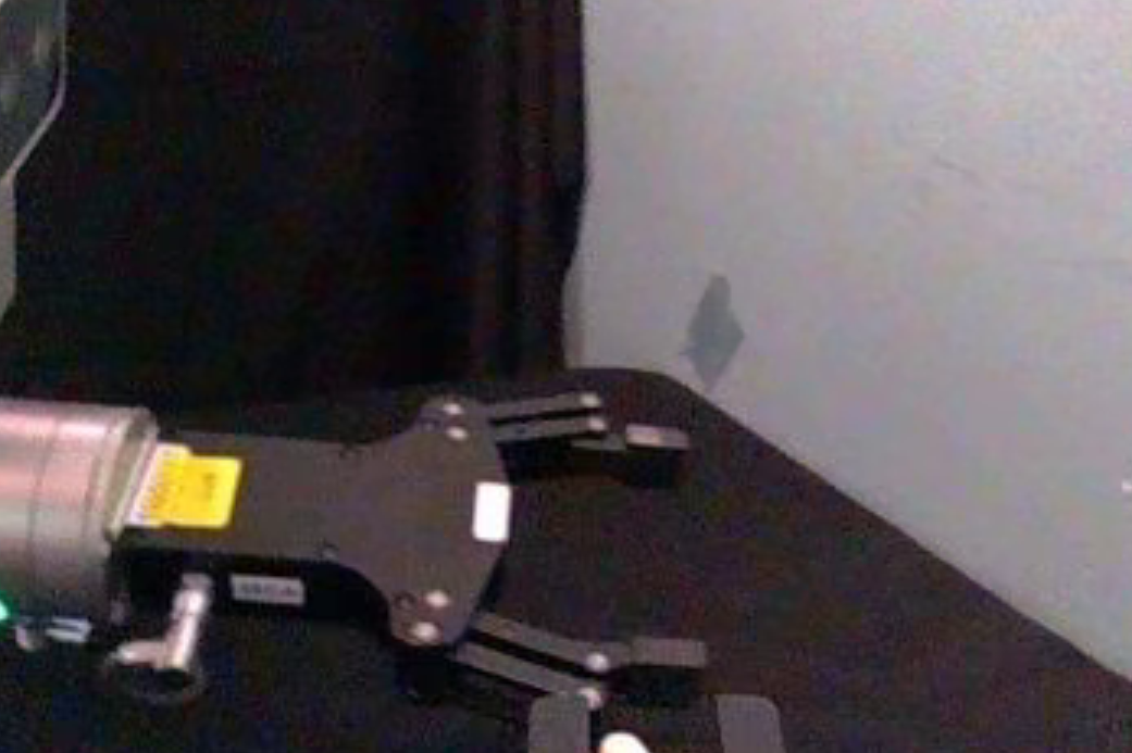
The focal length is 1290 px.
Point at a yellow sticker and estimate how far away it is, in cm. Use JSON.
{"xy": [190, 490], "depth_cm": 33.3}
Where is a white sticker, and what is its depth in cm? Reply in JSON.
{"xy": [494, 500], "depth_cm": 34.1}
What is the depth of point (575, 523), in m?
0.651
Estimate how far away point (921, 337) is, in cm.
62.1
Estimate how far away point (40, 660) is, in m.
0.532
